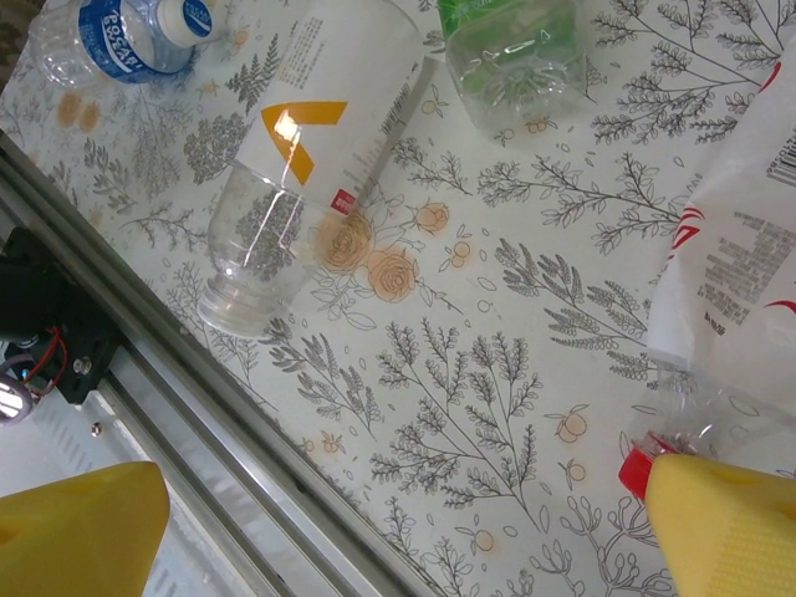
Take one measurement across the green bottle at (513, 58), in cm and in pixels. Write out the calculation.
Actual size ≈ 5.5 cm
Opposite edges: (449, 68), (581, 49)
Size in the image = √((581 - 449)² + (68 - 49)²) = 133 px
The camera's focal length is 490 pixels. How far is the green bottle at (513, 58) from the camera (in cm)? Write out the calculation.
Distance = focal length × actual size / size in the image = 490 × 5.5 / 133 = 20.3 cm
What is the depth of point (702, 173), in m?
0.21
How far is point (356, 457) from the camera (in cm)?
26.3
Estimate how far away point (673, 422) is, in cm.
19.7
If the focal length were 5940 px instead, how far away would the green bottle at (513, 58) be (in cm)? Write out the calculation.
Distance = focal length × actual size / size in the image = 5940 × 5.5 / 133 = 245.6 cm
